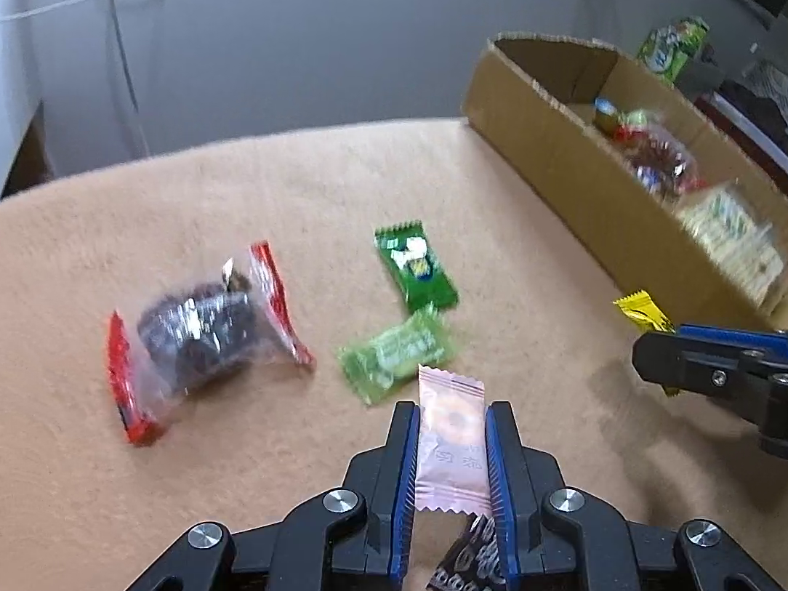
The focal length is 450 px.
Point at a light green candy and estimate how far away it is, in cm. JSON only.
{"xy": [400, 351], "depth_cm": 18.0}
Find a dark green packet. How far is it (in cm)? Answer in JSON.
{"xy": [415, 264], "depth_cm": 20.4}
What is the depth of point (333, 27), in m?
0.548
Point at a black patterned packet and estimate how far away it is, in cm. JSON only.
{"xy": [472, 564], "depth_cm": 13.4}
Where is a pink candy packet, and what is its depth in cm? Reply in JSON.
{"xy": [453, 448], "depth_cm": 11.1}
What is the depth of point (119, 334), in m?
0.138
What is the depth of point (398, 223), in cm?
22.5
